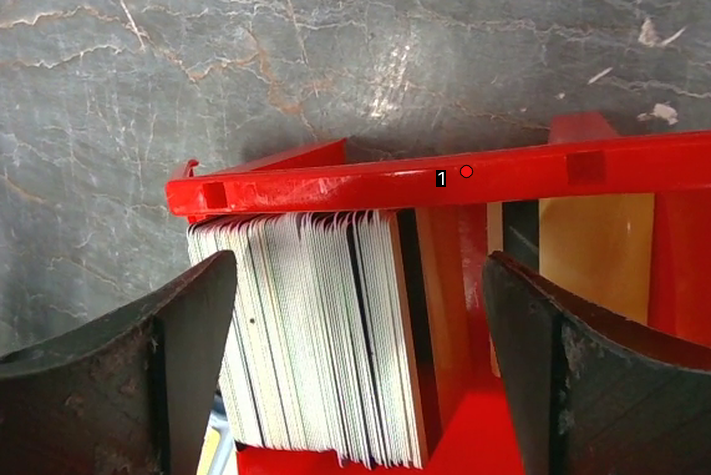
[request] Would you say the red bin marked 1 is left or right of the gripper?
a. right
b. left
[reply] a.
